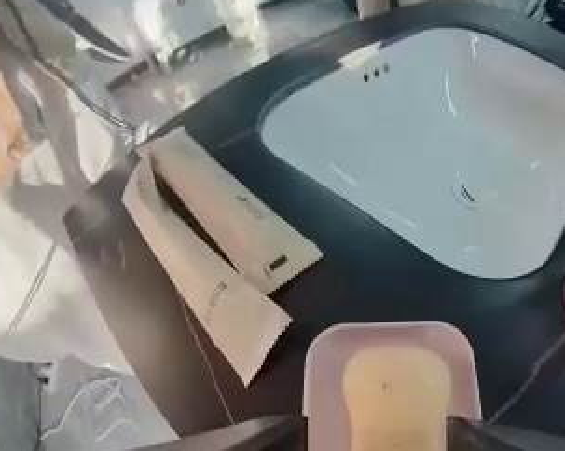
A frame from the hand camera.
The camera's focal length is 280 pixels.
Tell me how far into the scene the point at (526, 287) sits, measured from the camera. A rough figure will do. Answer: Estimated at 13 cm.
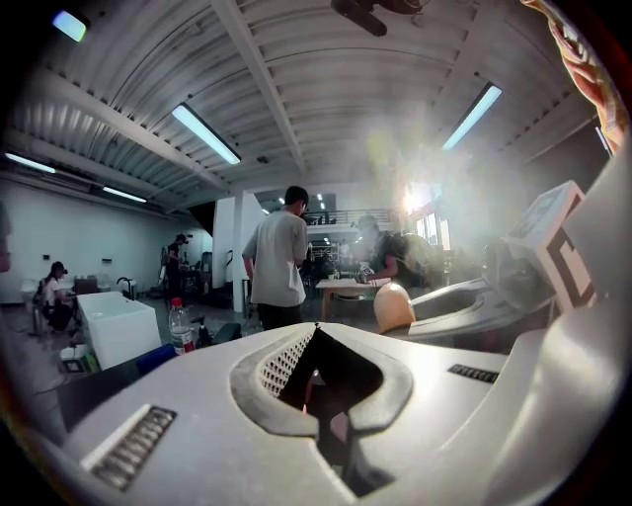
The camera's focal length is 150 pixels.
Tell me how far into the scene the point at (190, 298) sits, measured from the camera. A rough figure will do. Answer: Estimated at 321 cm.
